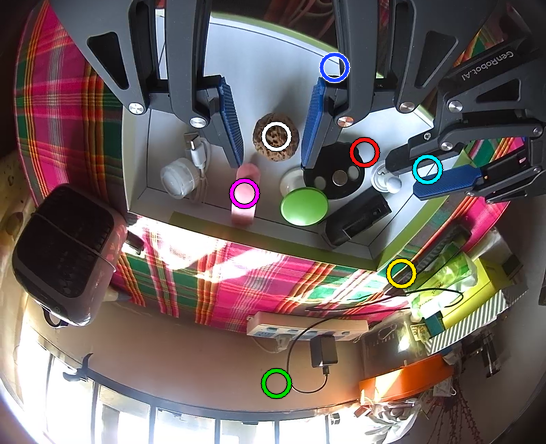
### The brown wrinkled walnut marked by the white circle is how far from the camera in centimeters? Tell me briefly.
Around 11.5cm.

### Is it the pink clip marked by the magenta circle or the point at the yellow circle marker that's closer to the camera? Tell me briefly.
The pink clip marked by the magenta circle, it seems.

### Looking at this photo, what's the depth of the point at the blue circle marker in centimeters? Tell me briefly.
Somewhere near 10.7cm.

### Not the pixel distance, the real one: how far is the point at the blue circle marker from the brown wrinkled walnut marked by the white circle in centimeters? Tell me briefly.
That's roughly 6.4cm.

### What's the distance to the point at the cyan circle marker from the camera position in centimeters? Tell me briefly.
The point at the cyan circle marker sits about 15.1cm away.

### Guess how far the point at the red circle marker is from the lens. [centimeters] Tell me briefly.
The camera is 14.7cm from the point at the red circle marker.

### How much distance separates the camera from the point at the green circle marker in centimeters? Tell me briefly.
Depth: 37.3cm.

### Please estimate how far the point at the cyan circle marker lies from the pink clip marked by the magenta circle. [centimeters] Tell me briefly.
My estimate is 16.2cm.

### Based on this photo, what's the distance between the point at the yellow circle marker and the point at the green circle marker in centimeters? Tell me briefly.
It comes to 37.5cm.

